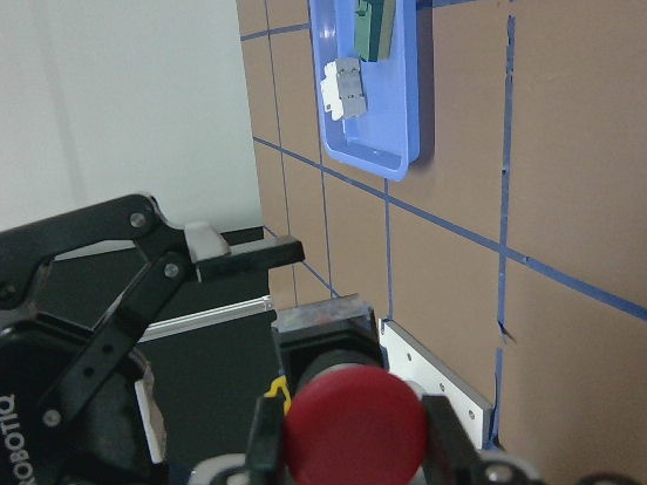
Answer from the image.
(1) Which sits further from the lens, the spot at pixel (362, 422) or the spot at pixel (266, 104)?
Solution: The spot at pixel (266, 104).
(2) Which sits further from the lens, the spot at pixel (363, 186) or the spot at pixel (553, 339)?
Solution: The spot at pixel (363, 186).
(3) Which sits further from the lens, the spot at pixel (596, 415) or the spot at pixel (265, 152)?
Solution: The spot at pixel (265, 152).
